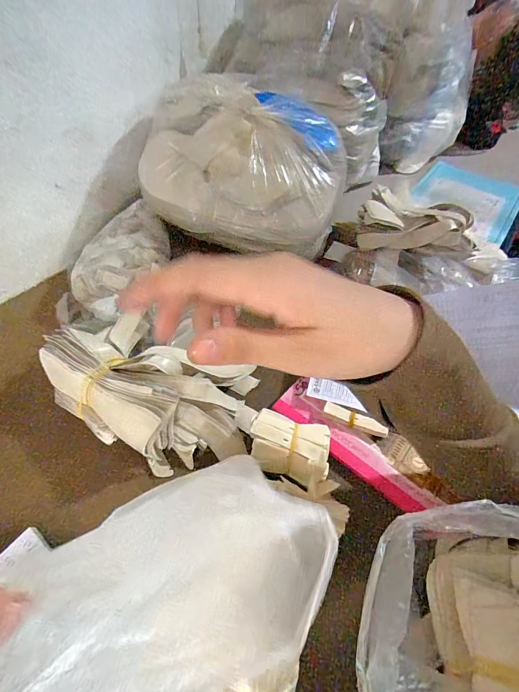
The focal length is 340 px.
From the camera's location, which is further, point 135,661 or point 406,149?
point 406,149

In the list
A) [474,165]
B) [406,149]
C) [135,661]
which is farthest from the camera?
[474,165]

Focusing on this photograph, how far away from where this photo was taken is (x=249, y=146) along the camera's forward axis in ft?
1.49

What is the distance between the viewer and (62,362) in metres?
0.35

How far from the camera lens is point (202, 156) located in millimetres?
465

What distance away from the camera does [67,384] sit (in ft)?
1.19

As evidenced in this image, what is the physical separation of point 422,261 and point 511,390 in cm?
20.9

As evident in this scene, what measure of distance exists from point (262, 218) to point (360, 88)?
11.83 inches

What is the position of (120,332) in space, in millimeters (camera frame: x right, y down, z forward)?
(-179, -18, 443)

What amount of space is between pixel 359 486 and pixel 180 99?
1.811 ft

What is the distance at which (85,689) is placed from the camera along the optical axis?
0.12 m

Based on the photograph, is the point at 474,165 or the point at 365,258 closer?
the point at 365,258

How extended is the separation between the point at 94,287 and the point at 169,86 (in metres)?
0.38

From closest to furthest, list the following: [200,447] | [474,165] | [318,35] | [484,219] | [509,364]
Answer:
[200,447], [509,364], [318,35], [484,219], [474,165]

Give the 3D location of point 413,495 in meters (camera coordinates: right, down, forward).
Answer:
(0.154, 0.150, 0.345)

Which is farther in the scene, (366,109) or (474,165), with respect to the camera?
(474,165)

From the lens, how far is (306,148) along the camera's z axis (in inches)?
17.99

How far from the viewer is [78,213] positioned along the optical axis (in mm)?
555

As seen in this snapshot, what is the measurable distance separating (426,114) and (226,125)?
51.4 cm

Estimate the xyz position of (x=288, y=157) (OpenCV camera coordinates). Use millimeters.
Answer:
(39, -248, 452)

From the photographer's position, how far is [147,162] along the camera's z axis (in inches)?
19.04

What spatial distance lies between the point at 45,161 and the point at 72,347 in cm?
30.6

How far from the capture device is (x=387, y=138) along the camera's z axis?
2.380ft
